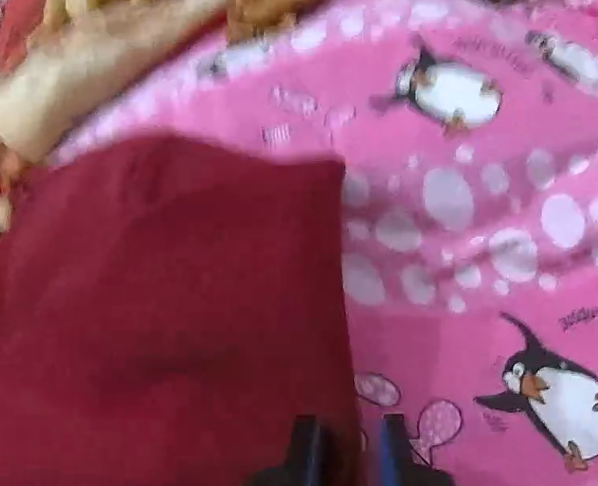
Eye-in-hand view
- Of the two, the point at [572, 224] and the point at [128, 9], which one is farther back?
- The point at [128, 9]
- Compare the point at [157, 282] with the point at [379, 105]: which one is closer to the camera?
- The point at [157, 282]
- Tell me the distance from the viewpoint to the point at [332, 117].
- 0.207 m
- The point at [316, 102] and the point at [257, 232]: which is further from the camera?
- The point at [316, 102]
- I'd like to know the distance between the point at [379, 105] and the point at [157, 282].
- 0.114 m
